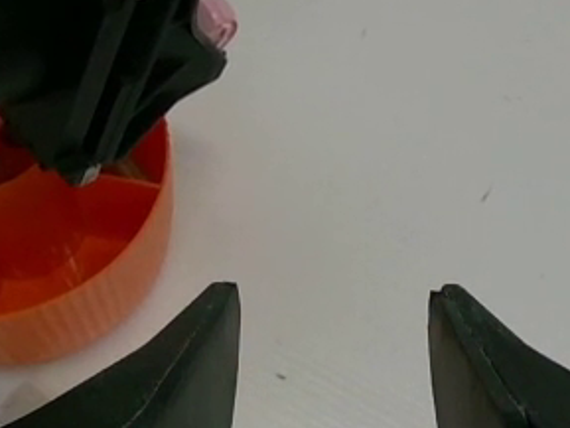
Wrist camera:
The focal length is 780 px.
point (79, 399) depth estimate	92 millimeters.
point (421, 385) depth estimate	405 millimeters.
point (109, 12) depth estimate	216 millimeters.
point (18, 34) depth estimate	218 millimeters.
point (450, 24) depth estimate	511 millimeters.
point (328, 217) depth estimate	441 millimeters.
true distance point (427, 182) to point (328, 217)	65 millimeters.
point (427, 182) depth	457 millimeters.
